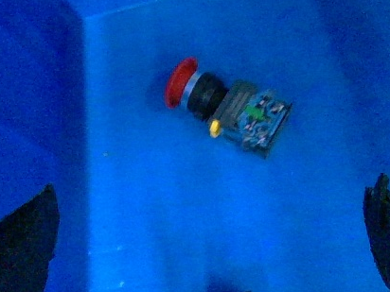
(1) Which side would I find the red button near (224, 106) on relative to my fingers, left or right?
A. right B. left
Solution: A
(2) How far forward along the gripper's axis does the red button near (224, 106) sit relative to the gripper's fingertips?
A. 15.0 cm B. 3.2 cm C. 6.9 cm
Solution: A
